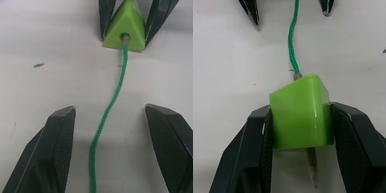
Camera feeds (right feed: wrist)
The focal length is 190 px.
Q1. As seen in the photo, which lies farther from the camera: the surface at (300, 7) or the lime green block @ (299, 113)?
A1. The surface at (300, 7).

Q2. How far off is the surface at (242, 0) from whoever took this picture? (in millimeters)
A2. Roughly 105 mm.

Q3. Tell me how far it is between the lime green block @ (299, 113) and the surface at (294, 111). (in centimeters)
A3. Roughly 0.3 cm.

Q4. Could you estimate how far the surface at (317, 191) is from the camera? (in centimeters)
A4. Roughly 8.6 cm.

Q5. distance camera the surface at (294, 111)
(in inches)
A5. Roughly 3.2 in.

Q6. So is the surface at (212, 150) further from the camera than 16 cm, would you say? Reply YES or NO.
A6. NO.

